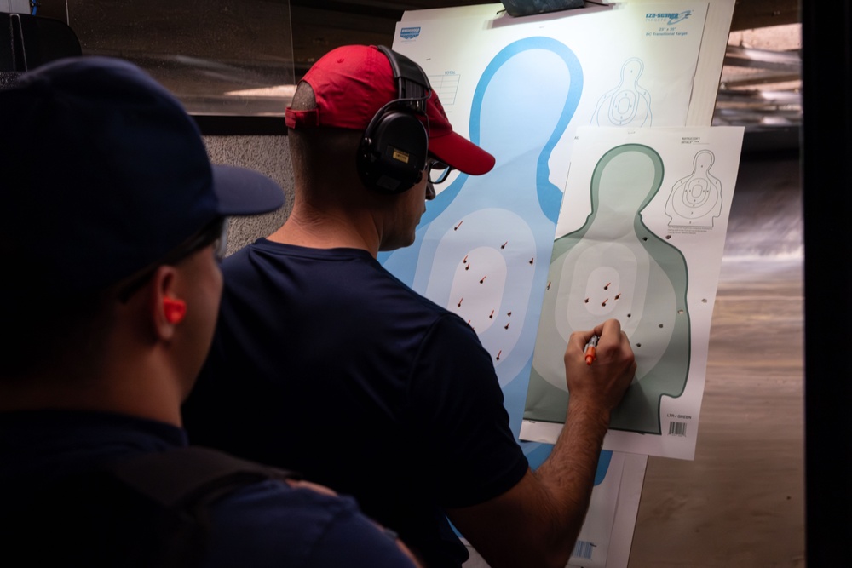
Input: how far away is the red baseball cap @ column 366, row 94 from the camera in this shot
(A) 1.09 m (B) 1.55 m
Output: (B) 1.55 m
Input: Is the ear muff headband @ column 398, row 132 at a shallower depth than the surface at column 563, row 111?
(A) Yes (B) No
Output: (A) Yes
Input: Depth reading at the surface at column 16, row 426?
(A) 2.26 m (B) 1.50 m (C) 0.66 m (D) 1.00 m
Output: (D) 1.00 m
